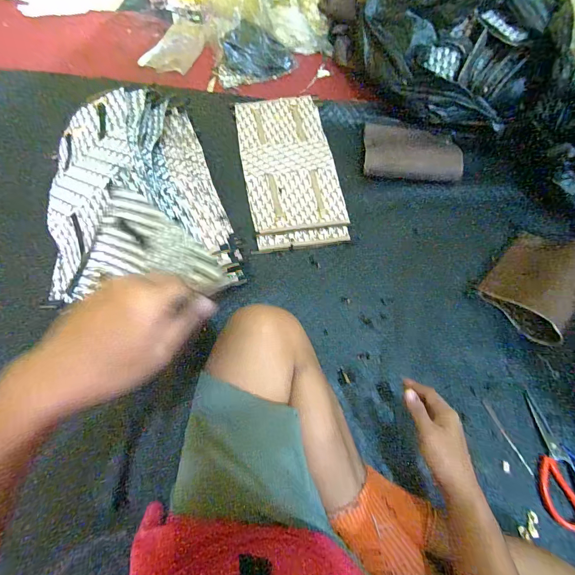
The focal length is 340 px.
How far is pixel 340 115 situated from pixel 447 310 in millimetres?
621

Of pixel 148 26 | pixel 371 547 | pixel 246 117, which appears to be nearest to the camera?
pixel 371 547

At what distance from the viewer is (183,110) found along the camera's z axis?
2.742 ft

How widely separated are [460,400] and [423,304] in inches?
8.14

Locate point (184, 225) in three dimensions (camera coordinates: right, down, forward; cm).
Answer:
(-19.4, -11.7, 64.5)

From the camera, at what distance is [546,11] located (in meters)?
0.78

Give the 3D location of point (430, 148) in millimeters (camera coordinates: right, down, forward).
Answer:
(379, -367, 888)

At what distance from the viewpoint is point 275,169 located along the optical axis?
0.87m

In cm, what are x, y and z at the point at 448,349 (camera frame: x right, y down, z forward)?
(33.8, 13.0, 69.8)

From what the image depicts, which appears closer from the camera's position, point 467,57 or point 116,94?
point 116,94

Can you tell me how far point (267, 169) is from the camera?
871 mm

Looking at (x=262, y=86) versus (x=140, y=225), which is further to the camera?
(x=262, y=86)

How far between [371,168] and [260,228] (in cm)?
33.6

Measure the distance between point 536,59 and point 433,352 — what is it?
0.76m

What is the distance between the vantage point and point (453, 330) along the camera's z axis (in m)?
0.71

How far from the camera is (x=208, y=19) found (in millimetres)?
1054

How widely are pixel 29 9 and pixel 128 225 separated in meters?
1.24

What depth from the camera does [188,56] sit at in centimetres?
106.6

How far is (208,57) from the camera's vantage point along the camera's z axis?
41.50 inches

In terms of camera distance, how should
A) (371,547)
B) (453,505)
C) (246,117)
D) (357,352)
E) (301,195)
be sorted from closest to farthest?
(453,505) < (371,547) < (357,352) < (301,195) < (246,117)

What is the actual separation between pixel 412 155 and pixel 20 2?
1.43 meters

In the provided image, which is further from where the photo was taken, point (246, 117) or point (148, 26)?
point (148, 26)

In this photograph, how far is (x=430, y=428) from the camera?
17.82 inches
